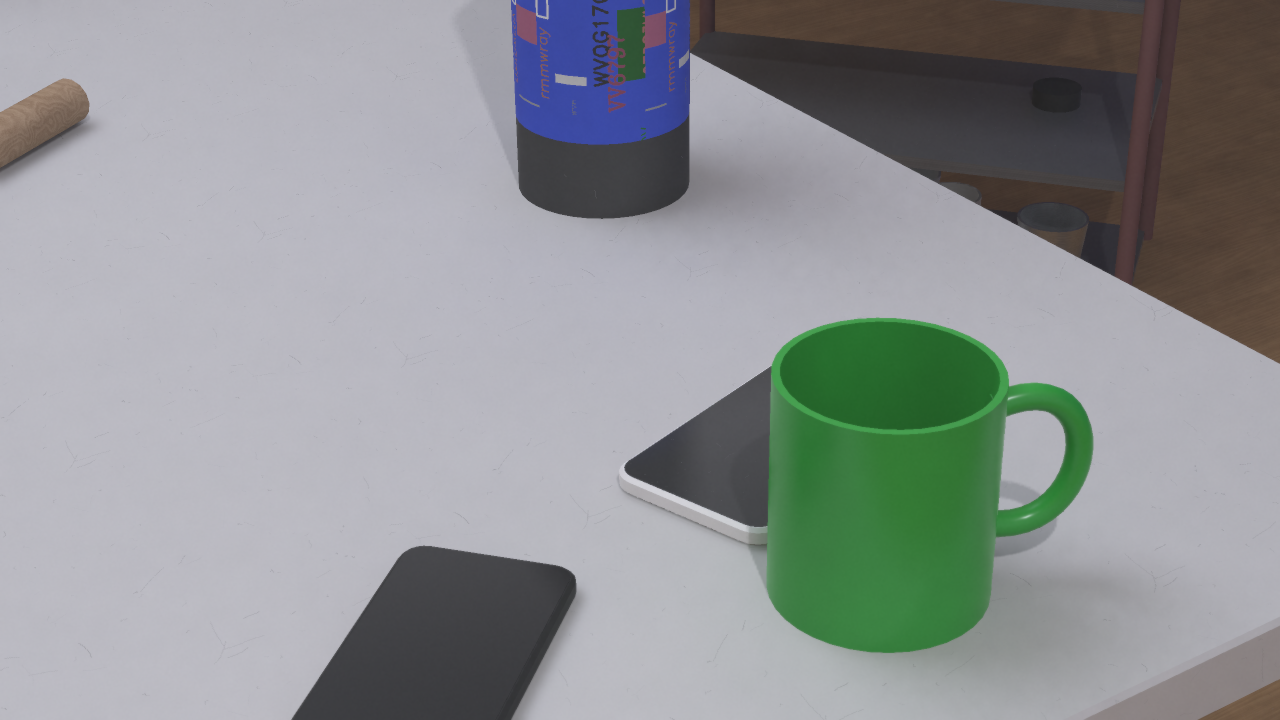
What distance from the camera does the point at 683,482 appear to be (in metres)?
0.821

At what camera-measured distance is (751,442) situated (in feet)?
2.776

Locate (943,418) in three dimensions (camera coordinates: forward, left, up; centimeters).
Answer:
(77.2, -11.1, -2.1)

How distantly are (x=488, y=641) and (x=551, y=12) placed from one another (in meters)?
0.377

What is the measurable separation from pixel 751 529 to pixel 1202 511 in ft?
0.579

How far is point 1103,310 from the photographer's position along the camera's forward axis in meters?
0.959

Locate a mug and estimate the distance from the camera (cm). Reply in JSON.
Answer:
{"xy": [898, 498], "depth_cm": 70.6}

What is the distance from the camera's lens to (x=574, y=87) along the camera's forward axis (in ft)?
3.337

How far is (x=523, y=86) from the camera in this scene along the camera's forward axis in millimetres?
1038

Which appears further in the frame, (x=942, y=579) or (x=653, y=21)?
(x=653, y=21)

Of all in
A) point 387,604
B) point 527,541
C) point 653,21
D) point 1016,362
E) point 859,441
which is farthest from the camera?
point 653,21

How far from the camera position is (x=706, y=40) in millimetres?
2655

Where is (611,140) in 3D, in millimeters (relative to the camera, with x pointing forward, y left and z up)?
(1029, 14, 107)

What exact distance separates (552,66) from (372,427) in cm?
23.1

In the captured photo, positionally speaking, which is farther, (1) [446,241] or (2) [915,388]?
(1) [446,241]

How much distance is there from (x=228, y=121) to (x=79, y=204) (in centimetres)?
12.1

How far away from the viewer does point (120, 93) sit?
120.1cm

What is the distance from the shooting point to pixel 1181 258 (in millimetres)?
2584
